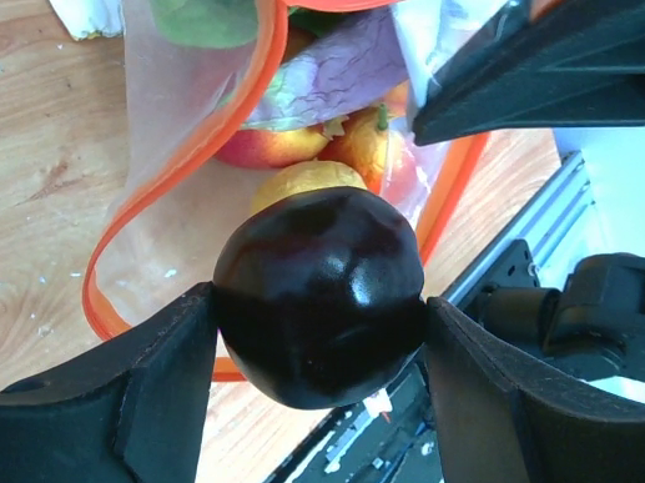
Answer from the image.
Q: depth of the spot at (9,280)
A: 210 mm.
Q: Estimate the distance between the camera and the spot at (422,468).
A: 381 mm.
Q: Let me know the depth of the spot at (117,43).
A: 244 mm.
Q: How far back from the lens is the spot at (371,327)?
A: 121 mm.
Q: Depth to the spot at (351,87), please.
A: 166 mm.
